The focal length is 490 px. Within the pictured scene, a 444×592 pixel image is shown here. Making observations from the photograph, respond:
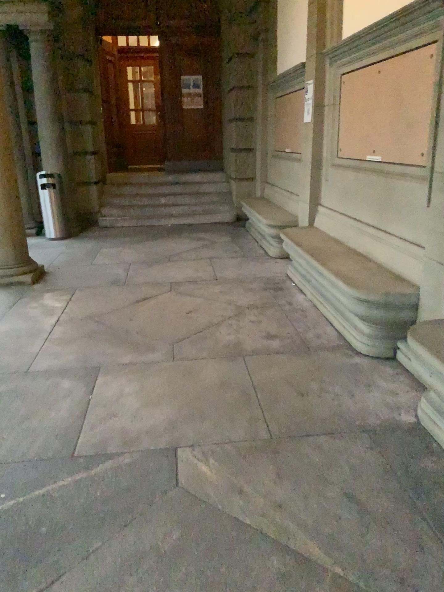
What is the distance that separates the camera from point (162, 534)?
191 cm

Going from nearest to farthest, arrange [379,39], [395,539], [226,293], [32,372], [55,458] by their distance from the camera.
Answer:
[395,539]
[55,458]
[32,372]
[379,39]
[226,293]

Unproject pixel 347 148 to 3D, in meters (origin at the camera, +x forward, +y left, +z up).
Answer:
(4.60, -1.18, 1.32)

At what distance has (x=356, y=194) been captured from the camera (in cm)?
441

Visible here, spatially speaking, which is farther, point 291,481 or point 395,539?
point 291,481

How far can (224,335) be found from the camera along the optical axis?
150 inches

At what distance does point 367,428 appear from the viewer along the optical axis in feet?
8.38

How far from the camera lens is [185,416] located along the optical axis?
272 centimetres

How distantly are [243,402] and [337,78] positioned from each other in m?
3.46

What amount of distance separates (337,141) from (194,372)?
2902 mm

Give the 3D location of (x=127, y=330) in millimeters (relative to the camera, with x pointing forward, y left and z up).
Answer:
(3939, 752, -330)

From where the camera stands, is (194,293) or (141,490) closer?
(141,490)

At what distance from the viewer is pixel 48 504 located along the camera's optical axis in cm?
209

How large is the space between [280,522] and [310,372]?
134 cm

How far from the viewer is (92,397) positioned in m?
2.93

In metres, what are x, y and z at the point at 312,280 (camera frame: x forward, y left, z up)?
(4.42, -0.82, 0.09)

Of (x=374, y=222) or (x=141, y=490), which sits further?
(x=374, y=222)

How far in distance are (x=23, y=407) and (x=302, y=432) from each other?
1.61m

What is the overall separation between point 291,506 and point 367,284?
180 cm

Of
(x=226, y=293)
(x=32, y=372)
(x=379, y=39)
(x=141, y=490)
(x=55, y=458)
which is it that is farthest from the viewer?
(x=226, y=293)

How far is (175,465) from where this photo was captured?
2316 mm

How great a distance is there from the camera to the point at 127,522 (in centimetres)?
197

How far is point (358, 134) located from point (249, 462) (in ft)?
10.3
